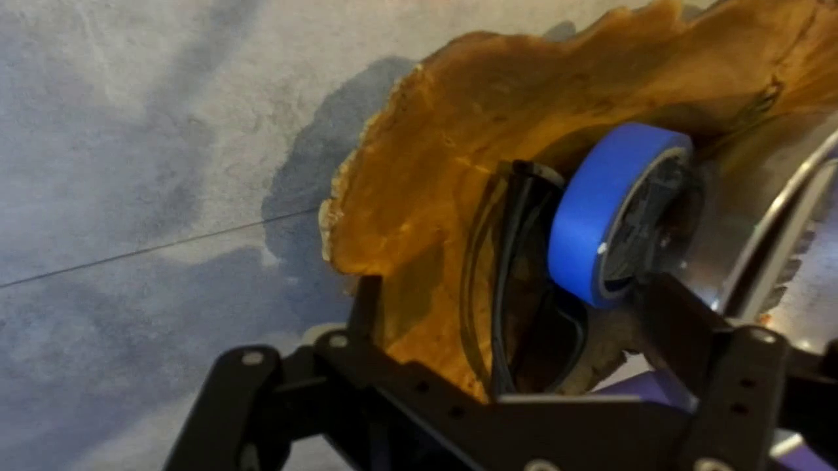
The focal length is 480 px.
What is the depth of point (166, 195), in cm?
21.5
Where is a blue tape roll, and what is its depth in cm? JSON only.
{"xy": [586, 222], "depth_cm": 21.6}
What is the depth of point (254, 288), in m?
0.251
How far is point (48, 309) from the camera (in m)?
0.221
